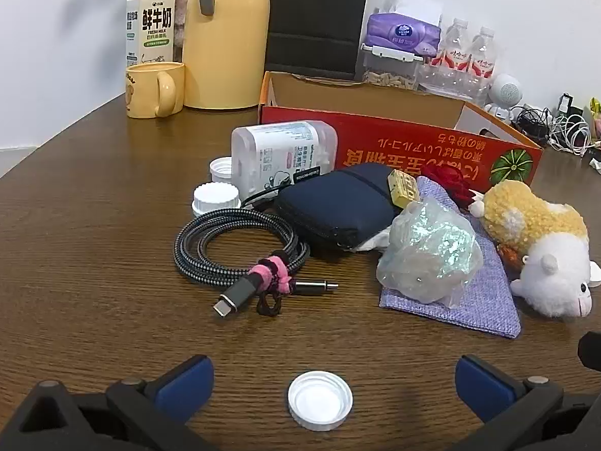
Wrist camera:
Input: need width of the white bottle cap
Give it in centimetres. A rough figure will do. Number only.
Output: 3
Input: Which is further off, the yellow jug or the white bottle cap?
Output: yellow jug
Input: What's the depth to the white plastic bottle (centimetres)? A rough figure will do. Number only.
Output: 30
